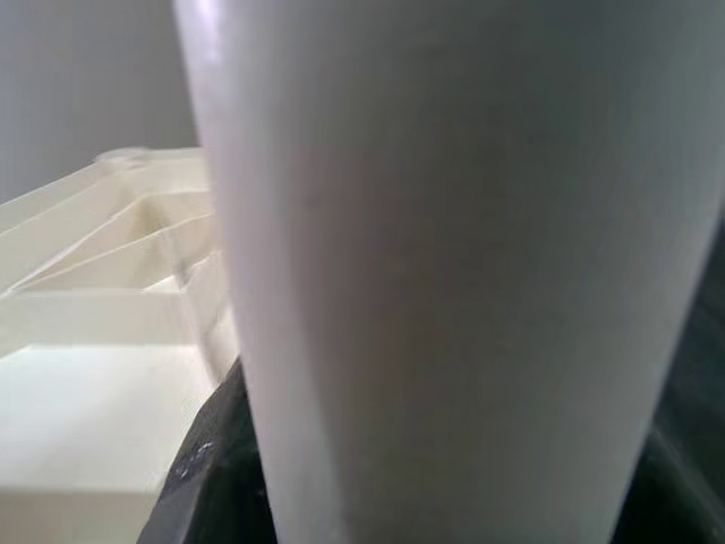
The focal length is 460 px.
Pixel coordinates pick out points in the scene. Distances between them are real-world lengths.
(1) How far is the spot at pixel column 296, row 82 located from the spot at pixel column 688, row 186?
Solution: 4 cm
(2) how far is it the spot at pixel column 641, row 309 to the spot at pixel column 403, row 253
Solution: 3 cm
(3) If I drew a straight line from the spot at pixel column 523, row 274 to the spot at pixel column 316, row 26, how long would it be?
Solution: 3 cm
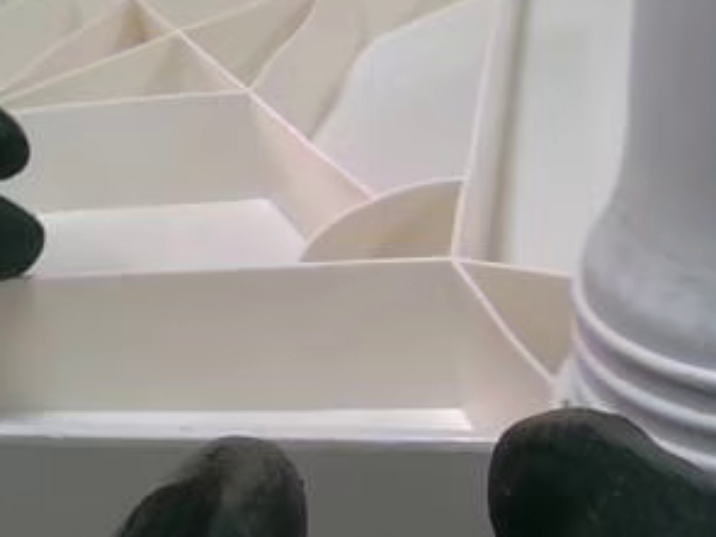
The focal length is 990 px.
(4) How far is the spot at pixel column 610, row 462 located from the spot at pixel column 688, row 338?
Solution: 2 cm
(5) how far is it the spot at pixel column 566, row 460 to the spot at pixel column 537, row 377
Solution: 6 cm
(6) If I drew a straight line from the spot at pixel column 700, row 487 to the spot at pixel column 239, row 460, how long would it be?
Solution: 4 cm
